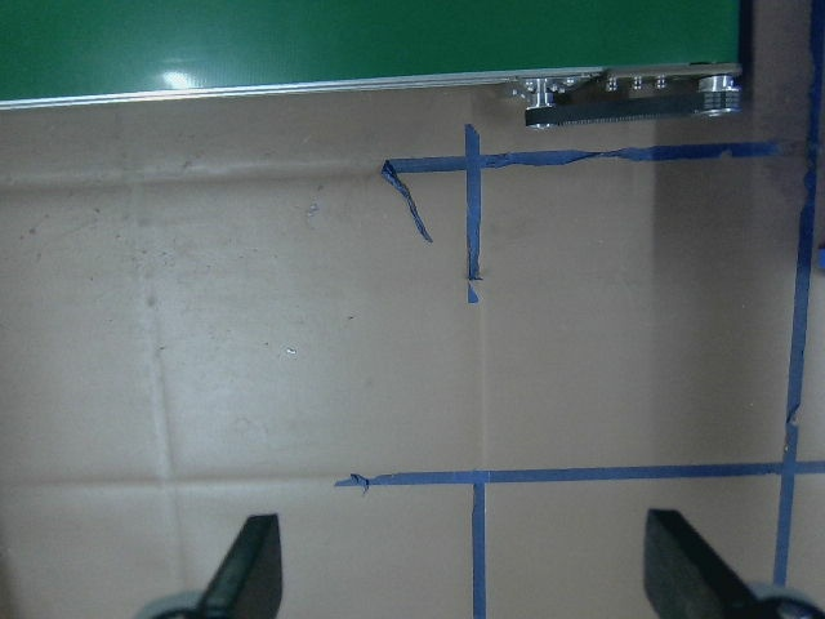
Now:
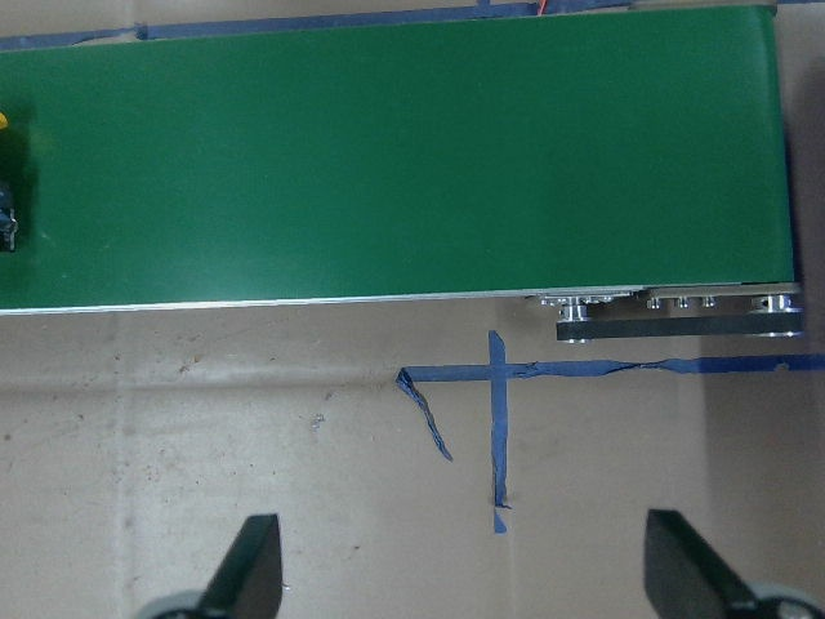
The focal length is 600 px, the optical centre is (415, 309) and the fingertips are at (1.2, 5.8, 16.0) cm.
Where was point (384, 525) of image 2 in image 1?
[374, 298]
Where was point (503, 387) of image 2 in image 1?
[477, 176]
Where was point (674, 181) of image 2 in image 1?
out of view
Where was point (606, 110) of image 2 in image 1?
out of view
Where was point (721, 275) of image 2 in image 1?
[672, 54]
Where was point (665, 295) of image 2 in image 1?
[622, 75]
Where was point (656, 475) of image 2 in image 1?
[609, 251]
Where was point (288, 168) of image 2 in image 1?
out of view
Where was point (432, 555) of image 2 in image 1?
[415, 322]
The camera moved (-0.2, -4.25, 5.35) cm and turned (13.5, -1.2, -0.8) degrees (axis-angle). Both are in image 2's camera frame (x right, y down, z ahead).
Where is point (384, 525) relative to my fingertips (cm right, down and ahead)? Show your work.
Match in image 1: (374, 298)
Lens distortion: small
With the camera's turn undone = (374, 298) rotated by (-13.5, 1.2, 0.8) degrees = (385, 441)
Shift in y = 441 - 525 = -84 px
Pixels from centre = 441 - 309 = 132 px
Depth = (focal length · move down - pixels from centre · move ahead) / shift = (600 · (-4.25) - 132 · 5.35) / (-84) = (-2550 - 706.2) / (-84) = -3256.2 / (-84) = 38.8 cm
Right of the camera = (x - centre x) · depth / focal length = (384 - 415) · 38.8 / 600 = -2.0 cm
Down from the camera = (y - centre y) · depth / focal length = (525 - 309) · 38.8 / 600 = 14.0 cm
Offset = (right, down, depth) - fingertips = (-2.0, 14.0, 38.8) - (1.2, 5.8, 16.0) = (-3.2, 8.2, 22.8) cm
Between the fingers? no
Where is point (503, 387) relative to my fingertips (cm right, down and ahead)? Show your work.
Match in image 1: (477, 176)
Lens distortion: small
With the camera's turn undone = (477, 176) rotated by (-13.5, 1.2, 0.8) degrees = (489, 320)
Shift in y = 320 - 387 = -67 px
Pixels from centre = 320 - 309 = 11 px
Depth = (focal length · move down - pixels from centre · move ahead) / shift = (600 · (-4.25) - 11 · 5.35) / (-67) = (-2550 - 58.85) / (-67) = -2608.85 / (-67) = 38.9 cm
Right of the camera = (x - centre x) · depth / focal length = (503 - 415) · 38.9 / 600 = 5.7 cm
Down from the camera = (y - centre y) · depth / focal length = (387 - 309) · 38.9 / 600 = 5.1 cm
Offset = (right, down, depth) - fingertips = (5.7, 5.1, 38.9) - (1.2, 5.8, 16.0) = (4.5, -0.7, 22.9) cm
Between the fingers? no
